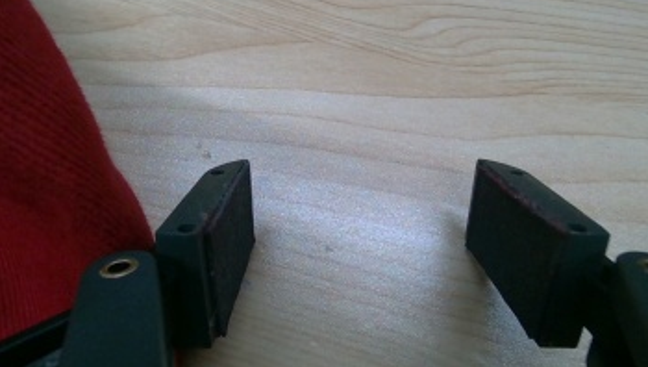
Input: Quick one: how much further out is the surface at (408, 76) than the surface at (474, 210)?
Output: It's 0.046 m deeper.
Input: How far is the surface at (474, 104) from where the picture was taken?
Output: It's about 0.132 m away.
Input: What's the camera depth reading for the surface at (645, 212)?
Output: Around 0.114 m.
